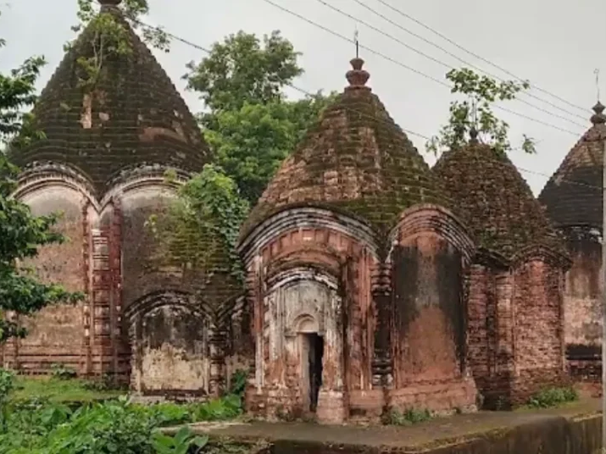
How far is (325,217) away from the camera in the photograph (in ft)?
43.3

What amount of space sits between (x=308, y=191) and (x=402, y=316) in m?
2.01

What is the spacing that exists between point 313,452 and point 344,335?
1.95m

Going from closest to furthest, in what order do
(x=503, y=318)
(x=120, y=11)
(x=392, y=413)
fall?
(x=392, y=413) < (x=503, y=318) < (x=120, y=11)

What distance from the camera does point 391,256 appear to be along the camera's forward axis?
12988 millimetres

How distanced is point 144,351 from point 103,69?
17.5ft

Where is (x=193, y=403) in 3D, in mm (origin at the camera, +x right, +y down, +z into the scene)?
(-1563, 2527, 14822)

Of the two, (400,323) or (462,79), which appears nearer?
(400,323)

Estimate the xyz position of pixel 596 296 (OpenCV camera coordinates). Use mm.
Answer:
(6187, 1475, 21950)

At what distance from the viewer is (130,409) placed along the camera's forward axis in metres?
12.5

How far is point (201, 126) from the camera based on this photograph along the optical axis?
27257 millimetres

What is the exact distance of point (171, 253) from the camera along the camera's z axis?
630 inches

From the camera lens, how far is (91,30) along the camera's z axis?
18.4 m

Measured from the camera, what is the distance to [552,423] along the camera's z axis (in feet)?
46.5

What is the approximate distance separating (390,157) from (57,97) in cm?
687

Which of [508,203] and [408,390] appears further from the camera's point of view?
[508,203]

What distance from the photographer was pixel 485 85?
63.9 feet

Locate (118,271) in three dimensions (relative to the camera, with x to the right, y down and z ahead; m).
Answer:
(-3.03, 0.73, 16.99)

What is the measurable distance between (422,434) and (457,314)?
278 centimetres

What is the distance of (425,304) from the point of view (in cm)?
1367

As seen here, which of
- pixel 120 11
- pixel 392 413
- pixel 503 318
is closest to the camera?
pixel 392 413

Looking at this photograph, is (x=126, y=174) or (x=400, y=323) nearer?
(x=400, y=323)

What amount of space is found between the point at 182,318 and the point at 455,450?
17.1 feet
